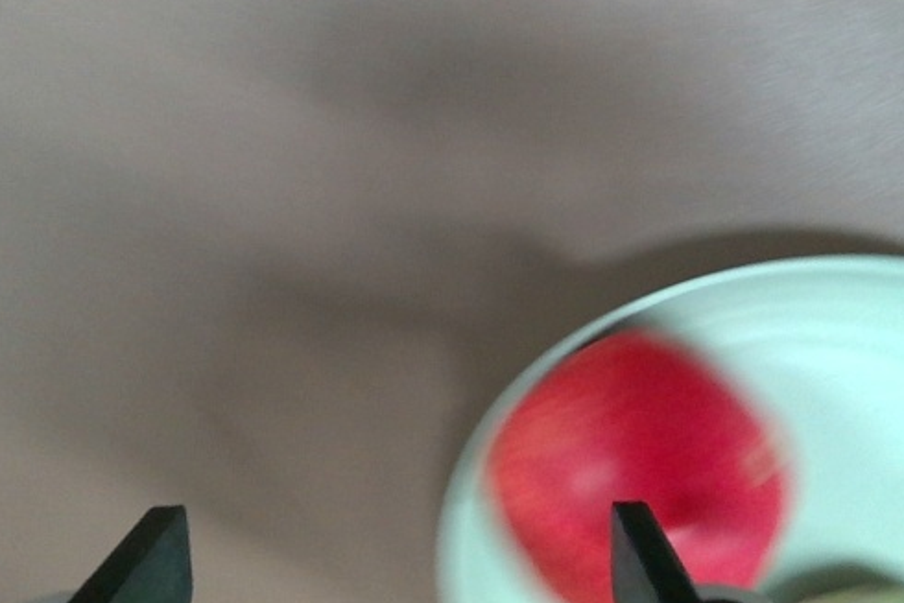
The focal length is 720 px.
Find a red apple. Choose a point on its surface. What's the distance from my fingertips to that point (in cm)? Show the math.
Where the fingertips would meet: pixel (400, 515), depth ≈ 16.4 cm
Red apple: pixel (630, 423), depth ≈ 19.6 cm
Ahead = object depth − fingertip depth = 19.6 − 16.4 = 3.2 cm
Right of the fingertips ≈ 6.1 cm
Down from the fingertips ≈ -1.4 cm
Straight-line distance = √(ahead² + right² + down²) = √(3.2² + 6.1² + (-1.4)²) = 7.0 cm
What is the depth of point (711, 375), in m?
0.205
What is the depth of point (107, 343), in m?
0.290
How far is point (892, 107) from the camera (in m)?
0.192
